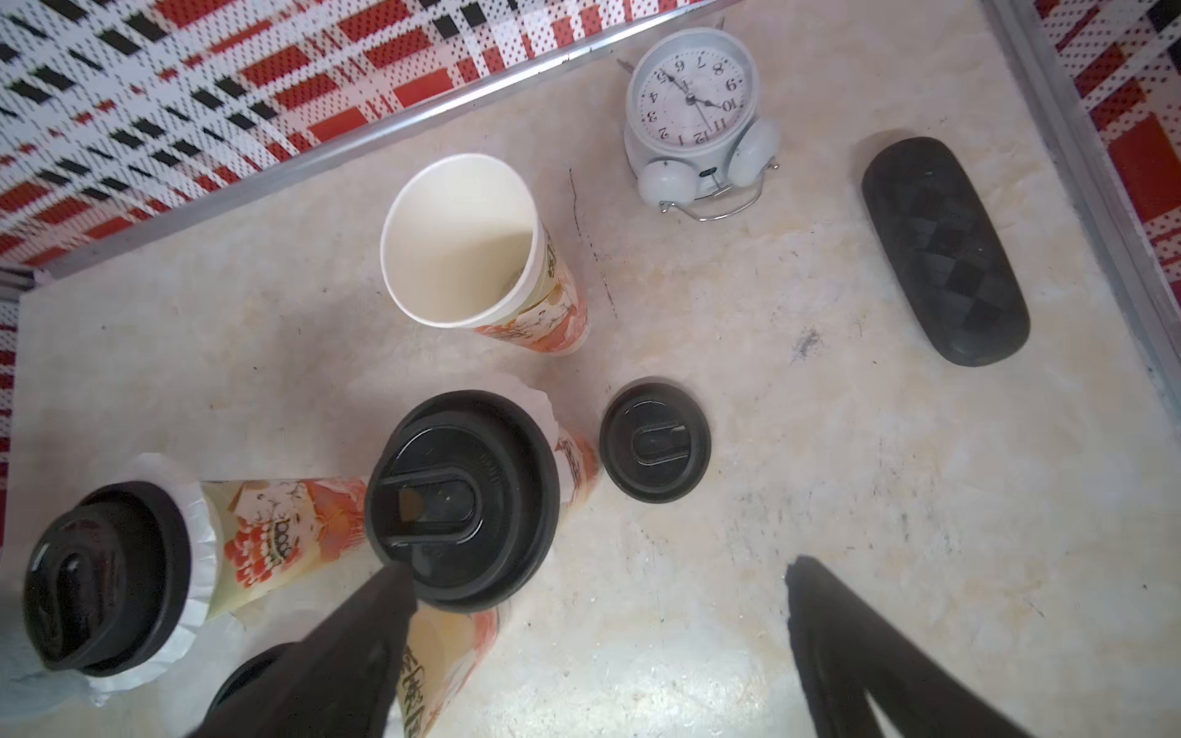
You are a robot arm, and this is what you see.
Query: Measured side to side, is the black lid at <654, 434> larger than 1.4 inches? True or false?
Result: true
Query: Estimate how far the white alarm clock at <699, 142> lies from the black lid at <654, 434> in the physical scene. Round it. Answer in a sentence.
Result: Going straight from the black lid at <654, 434> to the white alarm clock at <699, 142> covers 9 inches.
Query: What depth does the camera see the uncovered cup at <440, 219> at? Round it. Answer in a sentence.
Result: The uncovered cup at <440, 219> has a depth from the camera of 9 inches.
